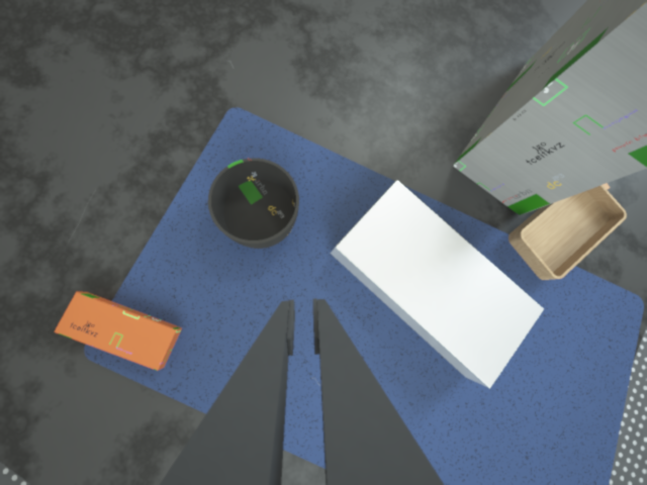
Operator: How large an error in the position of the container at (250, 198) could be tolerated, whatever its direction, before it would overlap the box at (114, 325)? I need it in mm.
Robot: Approx. 86 millimeters
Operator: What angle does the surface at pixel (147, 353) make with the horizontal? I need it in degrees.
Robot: Approx. 0 deg
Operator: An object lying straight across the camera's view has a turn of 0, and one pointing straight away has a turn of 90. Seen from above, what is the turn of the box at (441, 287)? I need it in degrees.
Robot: Approx. 42 deg
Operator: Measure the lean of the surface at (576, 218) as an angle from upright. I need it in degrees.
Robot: Approx. 90 deg
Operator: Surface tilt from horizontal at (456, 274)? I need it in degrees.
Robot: Approx. 0 deg
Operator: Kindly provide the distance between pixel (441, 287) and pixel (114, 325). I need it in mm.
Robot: Approx. 272 millimeters
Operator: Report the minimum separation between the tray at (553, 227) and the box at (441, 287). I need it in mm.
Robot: Approx. 43 millimeters
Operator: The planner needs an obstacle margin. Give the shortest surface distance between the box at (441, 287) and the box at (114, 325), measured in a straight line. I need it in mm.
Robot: Approx. 147 millimeters
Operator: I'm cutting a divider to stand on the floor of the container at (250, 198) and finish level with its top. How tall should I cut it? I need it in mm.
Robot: Approx. 36 millimeters
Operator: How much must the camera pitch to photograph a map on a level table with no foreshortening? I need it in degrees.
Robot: Approx. 12 deg
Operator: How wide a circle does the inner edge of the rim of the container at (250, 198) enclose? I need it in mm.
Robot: Approx. 70 millimeters
